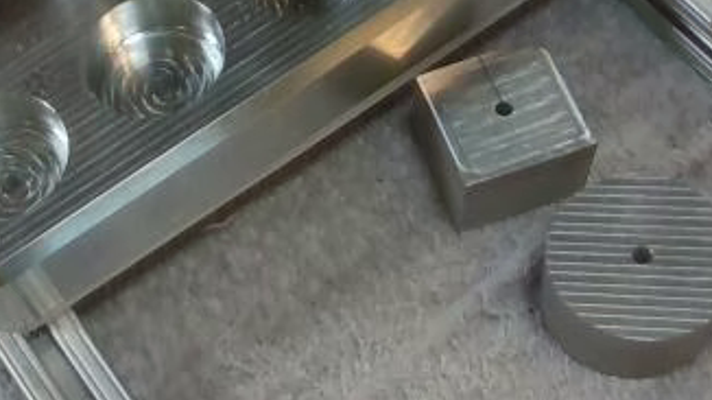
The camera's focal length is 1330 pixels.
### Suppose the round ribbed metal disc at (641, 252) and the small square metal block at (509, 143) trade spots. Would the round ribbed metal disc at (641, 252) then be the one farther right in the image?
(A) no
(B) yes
(A) no

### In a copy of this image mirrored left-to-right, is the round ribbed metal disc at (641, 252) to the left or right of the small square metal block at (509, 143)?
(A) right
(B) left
(B) left

